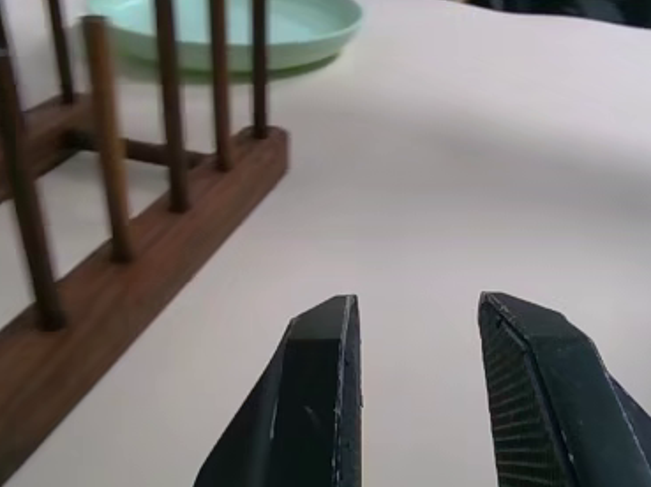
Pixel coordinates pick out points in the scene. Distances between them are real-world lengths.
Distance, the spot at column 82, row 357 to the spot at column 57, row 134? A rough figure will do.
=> 7 inches.
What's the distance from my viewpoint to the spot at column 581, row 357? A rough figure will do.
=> 3 inches.
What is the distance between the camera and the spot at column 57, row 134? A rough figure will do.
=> 14 inches.
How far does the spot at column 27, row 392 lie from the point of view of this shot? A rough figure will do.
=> 8 inches.
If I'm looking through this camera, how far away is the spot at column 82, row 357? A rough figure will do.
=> 9 inches.
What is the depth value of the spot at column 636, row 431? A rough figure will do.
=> 3 inches.
